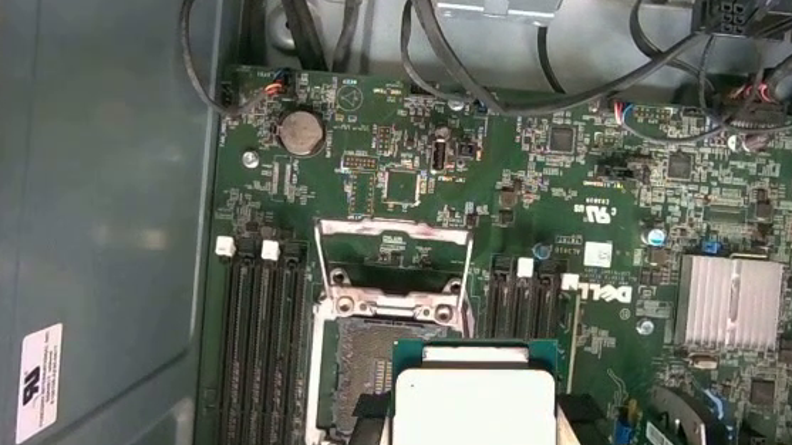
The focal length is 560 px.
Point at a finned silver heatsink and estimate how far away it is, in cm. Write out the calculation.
Pixel: (730, 300)
Opposite edges: (679, 299), (780, 308)
Size in pixels = √((780 - 679)² + (308 - 299)²) = 101 px
Actual size ≈ 4.8 cm
Depth = focal length × actual size / size in pixels = 560 × 4.8 / 101 = 26.6 cm
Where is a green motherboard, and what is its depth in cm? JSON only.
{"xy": [559, 225], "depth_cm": 27.2}
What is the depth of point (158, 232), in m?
0.223
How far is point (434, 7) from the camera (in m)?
0.196
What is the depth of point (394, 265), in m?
0.271
